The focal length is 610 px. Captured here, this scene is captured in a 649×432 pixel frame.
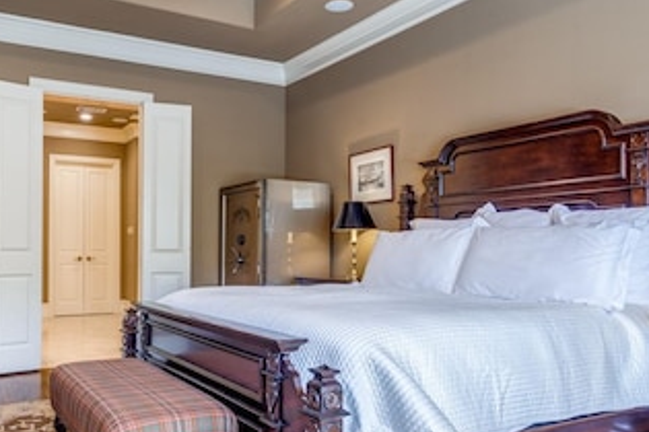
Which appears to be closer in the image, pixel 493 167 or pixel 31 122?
pixel 493 167

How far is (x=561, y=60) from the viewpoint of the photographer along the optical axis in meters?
3.75

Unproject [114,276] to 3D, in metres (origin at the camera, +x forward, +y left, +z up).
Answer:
(8.83, 3.20, -0.93)

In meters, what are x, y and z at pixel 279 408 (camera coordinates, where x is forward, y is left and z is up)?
(1.94, 0.15, -0.63)

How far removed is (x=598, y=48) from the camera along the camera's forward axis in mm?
3572

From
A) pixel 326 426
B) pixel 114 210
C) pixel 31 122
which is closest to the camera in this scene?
pixel 326 426

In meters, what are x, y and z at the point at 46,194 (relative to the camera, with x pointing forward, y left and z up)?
(8.30, 4.00, 0.31)

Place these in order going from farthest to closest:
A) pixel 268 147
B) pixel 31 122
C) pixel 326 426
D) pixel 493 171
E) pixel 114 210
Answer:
pixel 114 210 → pixel 268 147 → pixel 31 122 → pixel 493 171 → pixel 326 426

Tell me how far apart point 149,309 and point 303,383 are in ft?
4.54

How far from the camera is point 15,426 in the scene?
319 centimetres

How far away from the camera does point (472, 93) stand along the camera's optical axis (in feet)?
14.0

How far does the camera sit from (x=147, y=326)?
10.3ft

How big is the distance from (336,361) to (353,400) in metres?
0.13

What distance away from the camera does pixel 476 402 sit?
2.05 m

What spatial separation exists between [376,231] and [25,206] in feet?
9.45

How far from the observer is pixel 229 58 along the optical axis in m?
5.81

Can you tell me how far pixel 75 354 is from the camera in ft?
17.5

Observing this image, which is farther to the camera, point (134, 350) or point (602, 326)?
point (134, 350)

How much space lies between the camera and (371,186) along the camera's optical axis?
16.8ft

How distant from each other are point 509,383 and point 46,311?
768 cm

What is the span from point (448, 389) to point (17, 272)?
3899 mm

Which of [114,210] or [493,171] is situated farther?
[114,210]

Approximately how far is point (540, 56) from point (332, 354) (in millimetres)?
2691
